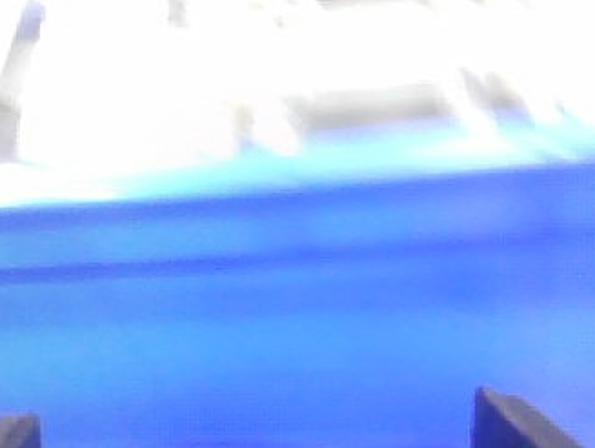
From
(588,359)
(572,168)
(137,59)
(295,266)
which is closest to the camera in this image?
(572,168)

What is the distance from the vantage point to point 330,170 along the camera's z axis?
0.857 ft

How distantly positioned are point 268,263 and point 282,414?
9.3 cm

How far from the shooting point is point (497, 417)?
0.352 ft

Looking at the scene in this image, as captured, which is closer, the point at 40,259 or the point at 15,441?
the point at 15,441

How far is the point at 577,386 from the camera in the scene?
33.0cm

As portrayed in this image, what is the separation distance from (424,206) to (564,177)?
3.9 cm

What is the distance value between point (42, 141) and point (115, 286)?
271 mm

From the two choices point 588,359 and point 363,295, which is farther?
point 588,359

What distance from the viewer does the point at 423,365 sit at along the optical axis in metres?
0.32

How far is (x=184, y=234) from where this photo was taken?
276mm

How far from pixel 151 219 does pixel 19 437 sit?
0.568 ft

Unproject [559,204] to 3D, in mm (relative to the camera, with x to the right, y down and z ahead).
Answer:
(75, -5, 262)

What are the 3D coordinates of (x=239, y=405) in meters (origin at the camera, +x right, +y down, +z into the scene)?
(-0.023, 0.071, 0.350)

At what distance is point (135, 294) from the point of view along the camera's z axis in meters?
0.30

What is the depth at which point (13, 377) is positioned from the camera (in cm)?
34.2

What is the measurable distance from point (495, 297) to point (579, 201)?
0.155 ft

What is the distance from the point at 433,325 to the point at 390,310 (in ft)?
0.06

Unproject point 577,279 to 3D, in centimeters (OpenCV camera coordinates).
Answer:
(8.7, 1.7, 28.6)

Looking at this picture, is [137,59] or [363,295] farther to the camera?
[137,59]

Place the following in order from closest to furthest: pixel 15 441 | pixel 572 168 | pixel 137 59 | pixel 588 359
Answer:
pixel 15 441, pixel 572 168, pixel 588 359, pixel 137 59

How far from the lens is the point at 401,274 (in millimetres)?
287

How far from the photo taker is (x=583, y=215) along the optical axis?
10.44 inches
